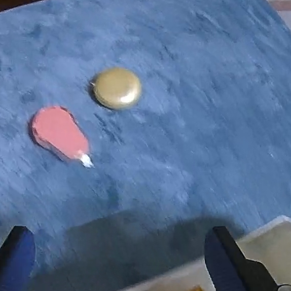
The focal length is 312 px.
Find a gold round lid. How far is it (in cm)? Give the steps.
Pixel: (116, 87)
Edges: (94, 99), (138, 77)
Apparent size = sqrt((138 - 94)^2 + (99 - 77)^2) = 49 px
Real size: about 5.7 cm
Distance from the camera = focal length * real size / apparent size = 312 * 5.7 / 49 = 36.3 cm
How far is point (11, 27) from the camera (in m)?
0.396
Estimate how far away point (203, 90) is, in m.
0.369
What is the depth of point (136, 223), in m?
0.302
